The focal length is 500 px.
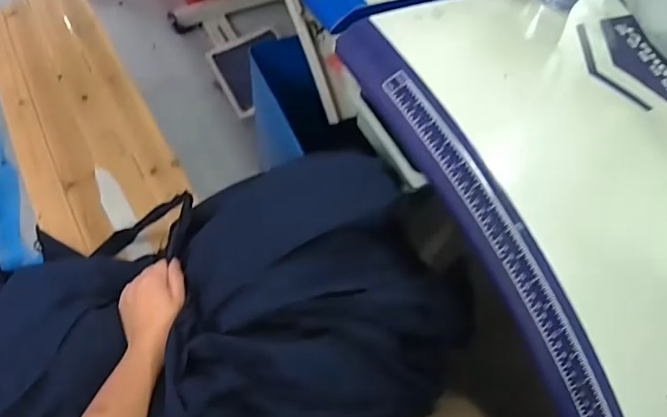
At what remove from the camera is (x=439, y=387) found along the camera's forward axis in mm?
549

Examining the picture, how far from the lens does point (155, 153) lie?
73.2 centimetres

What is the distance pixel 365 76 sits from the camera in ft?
1.711

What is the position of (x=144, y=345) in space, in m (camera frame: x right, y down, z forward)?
(-0.181, 0.131, 0.442)

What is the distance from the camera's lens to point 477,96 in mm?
538

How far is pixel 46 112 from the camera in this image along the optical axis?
75.2 centimetres

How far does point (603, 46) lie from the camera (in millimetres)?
588

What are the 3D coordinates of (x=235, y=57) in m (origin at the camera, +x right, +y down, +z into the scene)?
(-0.270, -0.447, 1.396)

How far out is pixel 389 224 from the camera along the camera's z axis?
1.560ft

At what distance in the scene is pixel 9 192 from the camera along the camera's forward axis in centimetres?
115.3

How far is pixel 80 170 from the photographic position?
2.310ft

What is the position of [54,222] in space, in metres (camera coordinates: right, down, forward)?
(-0.410, 0.010, 0.656)
